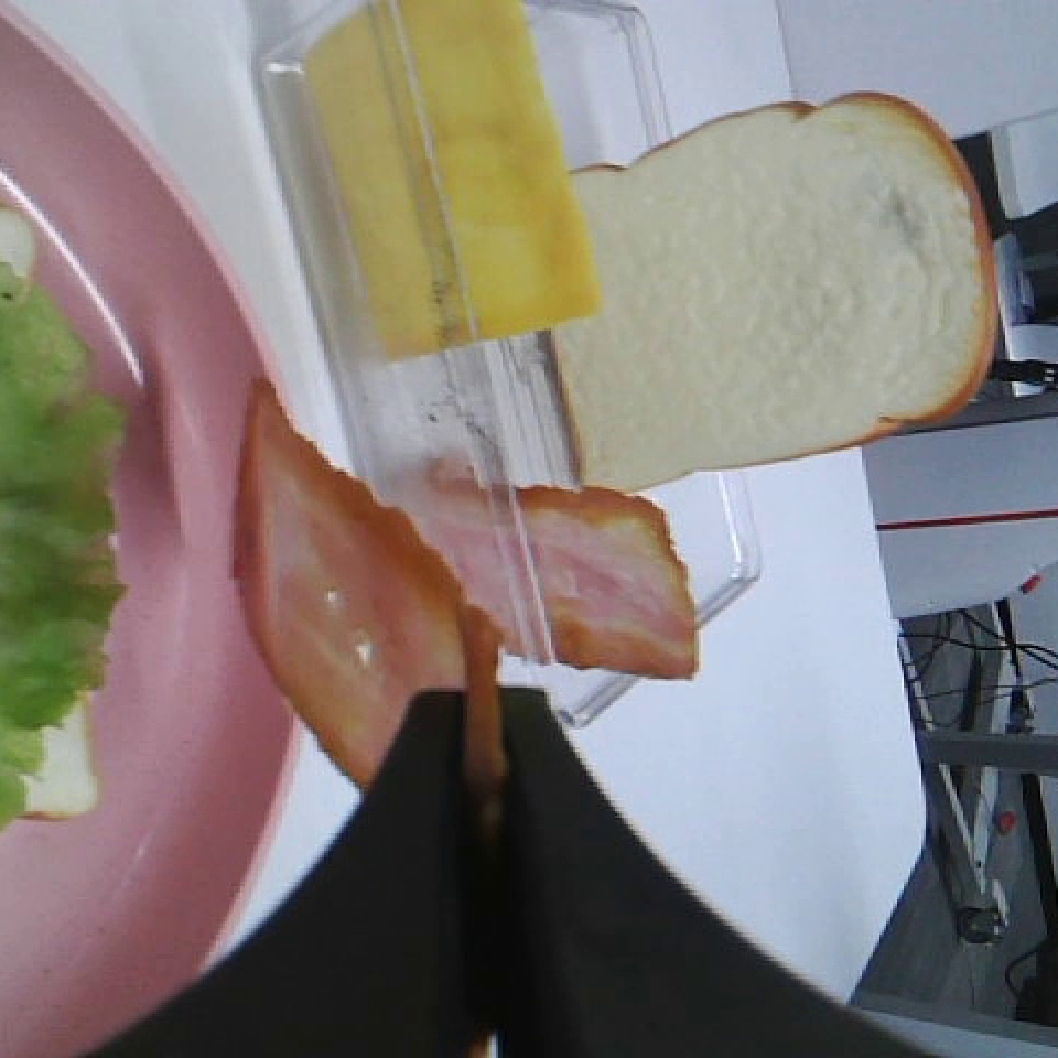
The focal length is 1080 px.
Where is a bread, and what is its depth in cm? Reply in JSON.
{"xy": [794, 263], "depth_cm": 31.9}
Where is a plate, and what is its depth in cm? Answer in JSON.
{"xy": [60, 926], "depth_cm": 20.4}
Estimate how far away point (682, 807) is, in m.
0.417
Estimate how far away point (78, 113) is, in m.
0.200
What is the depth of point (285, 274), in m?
0.280
